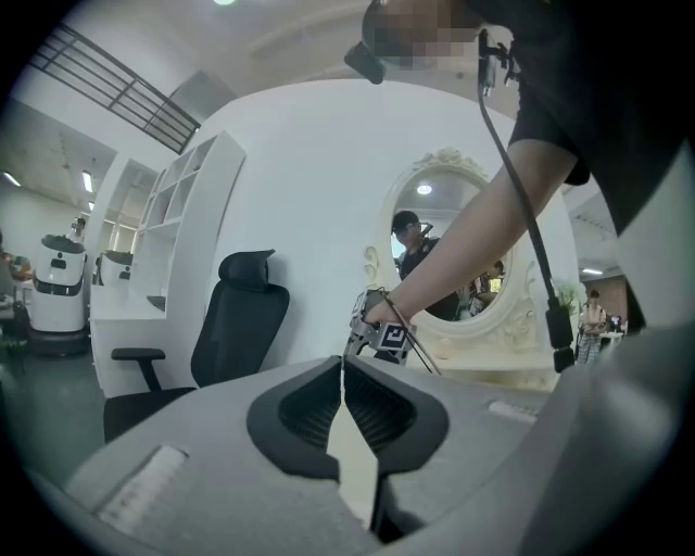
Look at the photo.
(1) Which lies at a shorter distance from the camera: the point at x=311, y=138 or the point at x=380, y=188?
Solution: The point at x=380, y=188
(2) How far are the point at x=367, y=315 and the point at x=429, y=234 from each other?
Solution: About 413 millimeters
(3) More than 1200 millimeters between the camera and the point at x=429, y=234?
Solution: No
(4) How far from the camera would you say the point at x=325, y=231 is?
Solution: About 652 millimeters
(5) Out of the point at x=445, y=154 and the point at x=291, y=211, which is closer in?
Solution: The point at x=445, y=154
(6) Measure the straight-line distance from the point at x=325, y=231 to the point at x=311, y=138.
Solution: About 634 millimeters
(7) Tell me the distance between the camera and the point at x=367, y=315.
Solution: About 328 millimeters
(8) How far would I have to move to get from the point at x=291, y=211 to the point at x=445, y=154 in a straight line?
Solution: About 707 millimeters
